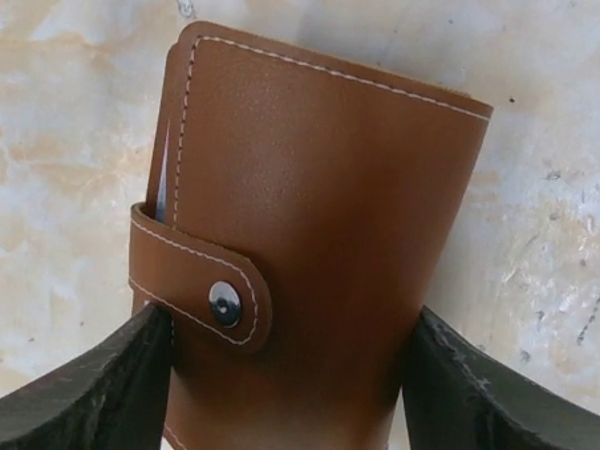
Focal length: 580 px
Question: Which of the two, the point at (x=76, y=438) or the point at (x=248, y=259), is further from the camera?
Answer: The point at (x=248, y=259).

Question: Give an estimate of the distance between the point at (x=519, y=232) and the point at (x=159, y=341). In cm, please.
Answer: 8.9 centimeters.

Question: How much more depth does the point at (x=519, y=232) have than the point at (x=361, y=86), in cm?
Answer: 3.8 centimeters.

Question: Is the distance from the camera to the point at (x=35, y=41) smaller than the distance from the camera to the point at (x=535, y=1)? (yes/no)
Answer: No.

Question: Please compute the straight-line distance between the point at (x=361, y=86) and the point at (x=248, y=259). In cm, please.
Answer: 4.0 centimeters.

Question: Let me know the depth of the point at (x=159, y=341). In cm, please.
Answer: 11.9 centimeters.

